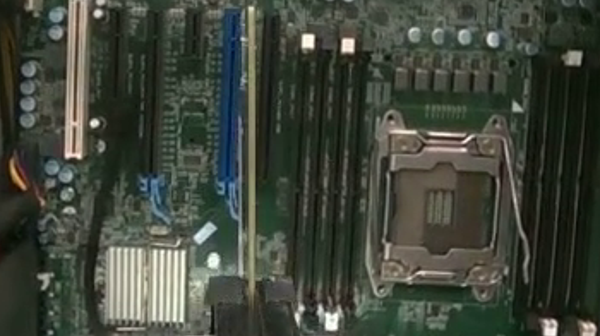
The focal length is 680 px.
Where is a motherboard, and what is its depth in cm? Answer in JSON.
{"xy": [364, 114], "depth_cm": 36.4}
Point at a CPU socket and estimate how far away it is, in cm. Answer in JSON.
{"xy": [441, 199], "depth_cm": 36.4}
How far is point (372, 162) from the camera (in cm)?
36.4
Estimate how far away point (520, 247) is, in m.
0.365
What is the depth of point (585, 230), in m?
0.362
